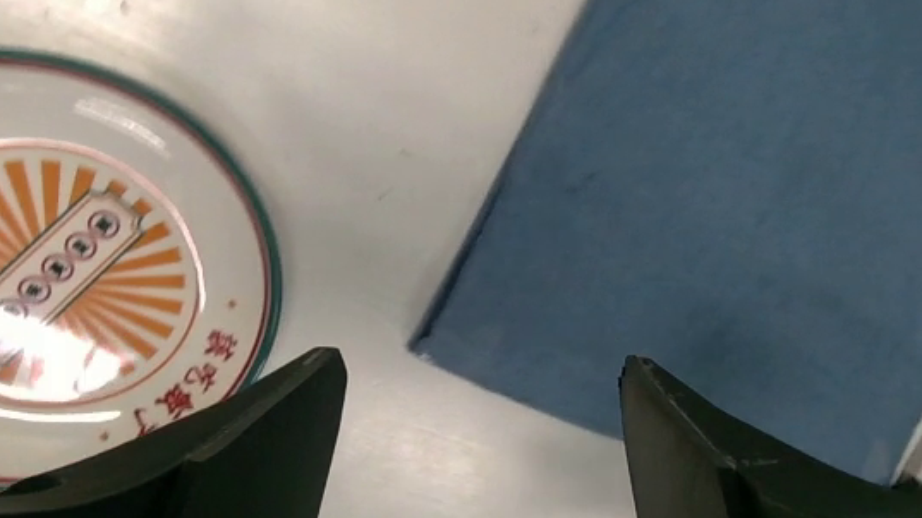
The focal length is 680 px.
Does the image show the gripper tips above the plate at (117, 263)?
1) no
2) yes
1
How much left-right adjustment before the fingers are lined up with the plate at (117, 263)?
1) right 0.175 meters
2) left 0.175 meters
2
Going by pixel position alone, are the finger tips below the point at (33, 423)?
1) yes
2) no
2
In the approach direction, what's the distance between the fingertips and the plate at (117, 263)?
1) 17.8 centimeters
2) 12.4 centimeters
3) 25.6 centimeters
2
